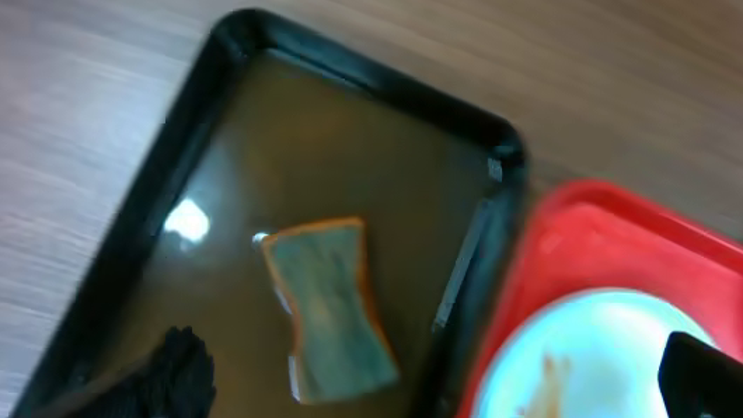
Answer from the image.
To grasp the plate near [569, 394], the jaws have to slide right.
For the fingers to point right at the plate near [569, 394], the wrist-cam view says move down.
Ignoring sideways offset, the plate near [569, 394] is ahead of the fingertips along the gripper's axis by 13.6 centimetres.
